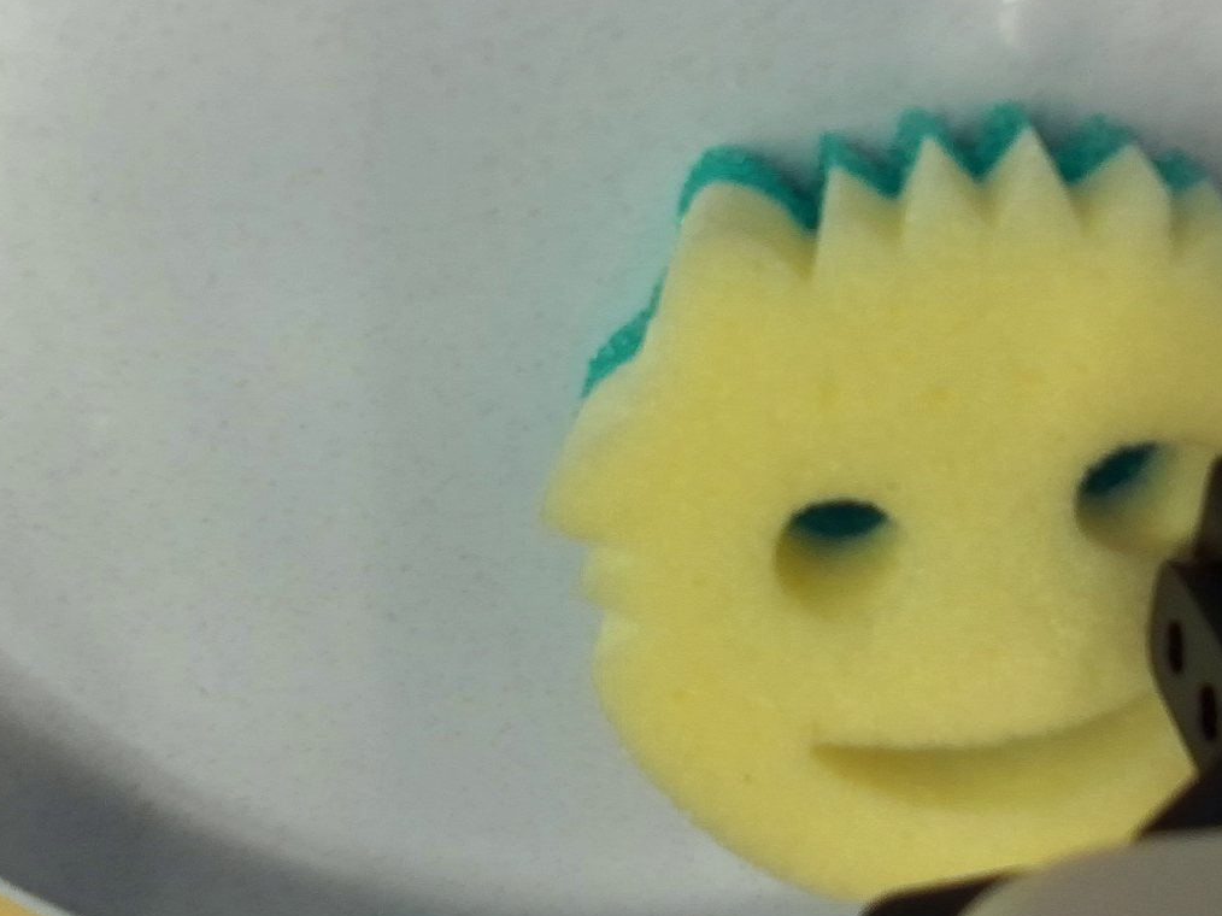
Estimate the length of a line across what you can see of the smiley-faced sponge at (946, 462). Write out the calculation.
True span ≈ 10.0 cm
Edges: (725, 845), (1133, 141)
Span in the image = √((1133 − 725)² + (845 − 141)²) = 814 px
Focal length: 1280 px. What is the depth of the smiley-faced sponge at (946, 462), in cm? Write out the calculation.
Distance from the camera = focal length × true span ÷ span in the image = 1280 × 10.0 ÷ 814 = 15.7 cm
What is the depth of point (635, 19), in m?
0.153
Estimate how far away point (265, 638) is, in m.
0.196
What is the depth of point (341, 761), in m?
0.210
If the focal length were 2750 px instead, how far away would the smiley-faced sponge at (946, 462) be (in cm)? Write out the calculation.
Distance from the camera = focal length × true span ÷ span in the image = 2750 × 10.0 ÷ 814 = 33.8 cm
